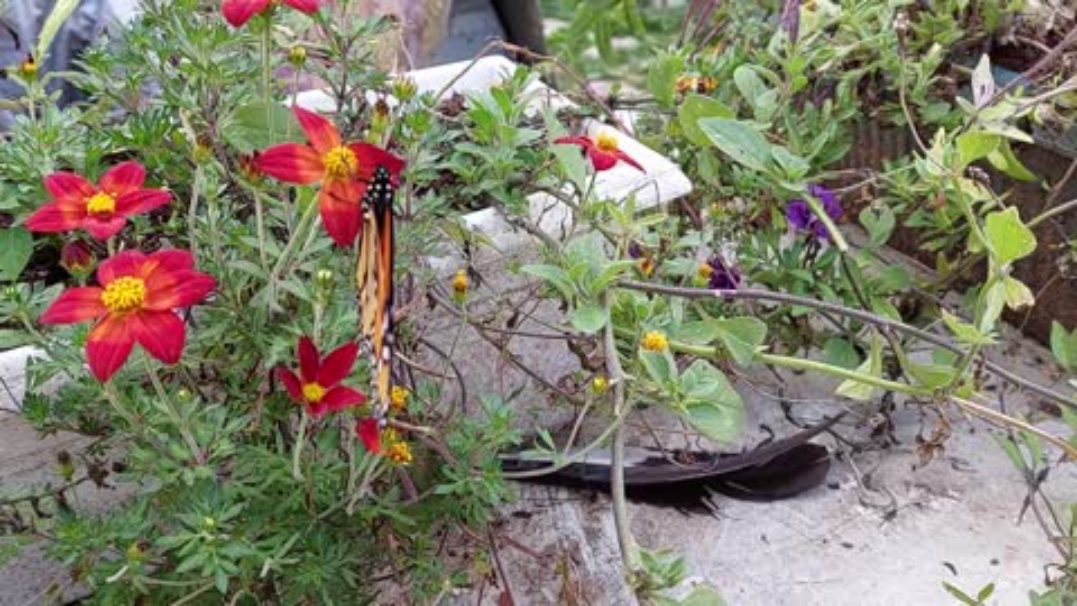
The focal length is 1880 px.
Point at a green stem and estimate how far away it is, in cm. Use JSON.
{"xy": [173, 414], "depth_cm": 41.4}
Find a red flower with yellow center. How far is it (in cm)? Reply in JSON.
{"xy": [133, 308], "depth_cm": 38.3}
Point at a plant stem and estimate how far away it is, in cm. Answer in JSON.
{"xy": [618, 447], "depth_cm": 45.2}
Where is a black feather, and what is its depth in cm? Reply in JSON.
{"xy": [696, 474], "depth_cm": 54.2}
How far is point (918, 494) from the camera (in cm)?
55.7
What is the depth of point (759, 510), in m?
0.548
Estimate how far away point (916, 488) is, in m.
0.560
